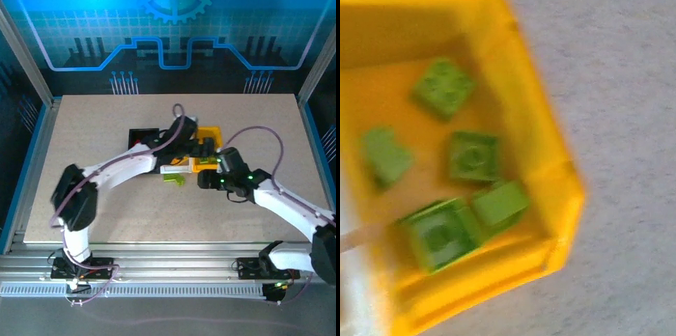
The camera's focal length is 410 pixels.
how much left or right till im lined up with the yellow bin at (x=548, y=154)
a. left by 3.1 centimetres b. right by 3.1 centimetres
b. right by 3.1 centimetres
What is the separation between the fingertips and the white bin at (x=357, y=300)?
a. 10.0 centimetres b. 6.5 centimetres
a. 10.0 centimetres
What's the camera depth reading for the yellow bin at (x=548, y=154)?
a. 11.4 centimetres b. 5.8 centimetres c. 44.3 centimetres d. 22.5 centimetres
d. 22.5 centimetres
